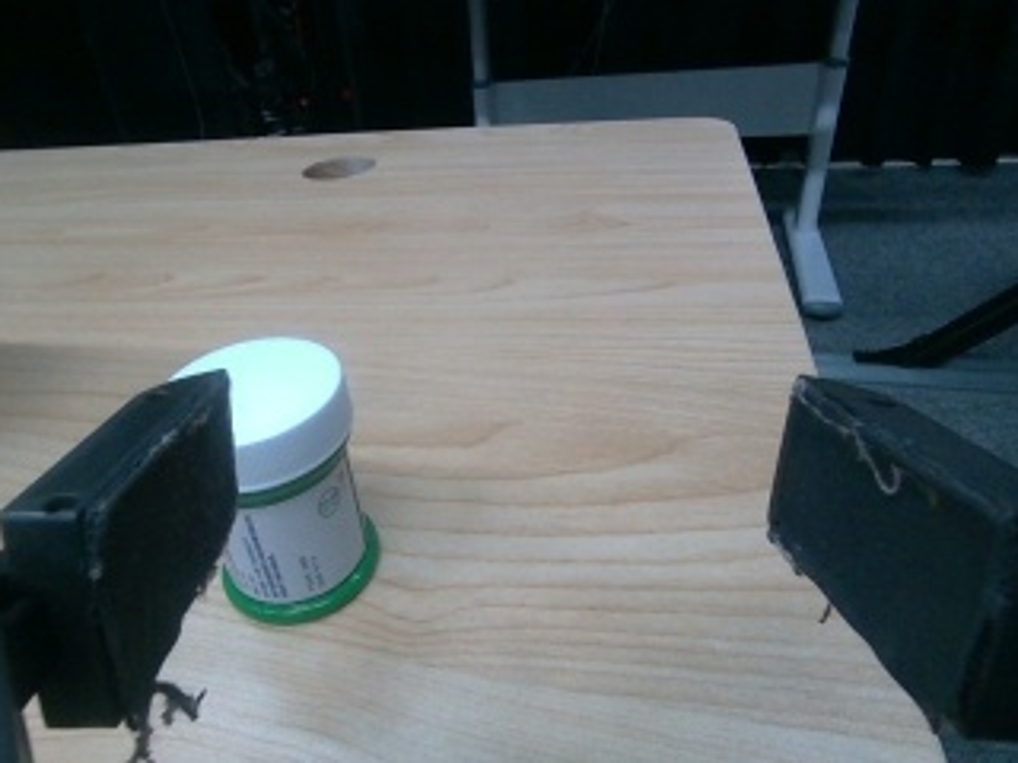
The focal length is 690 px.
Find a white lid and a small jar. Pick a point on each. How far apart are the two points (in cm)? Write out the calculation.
White lid: pixel (287, 386), depth ≈ 14.6 cm
Small jar: pixel (303, 548), depth ≈ 15.2 cm
Difference across the image ≈ 3.6 cm
Depth difference = 15.2 - 14.6 = 0.6 cm
Distance = √(difference across the image² + depth difference²) = √(3.6² + 0.6²) = 3.6 cm
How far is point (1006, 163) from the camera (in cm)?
199.1
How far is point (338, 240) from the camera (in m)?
0.357
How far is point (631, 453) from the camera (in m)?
0.200
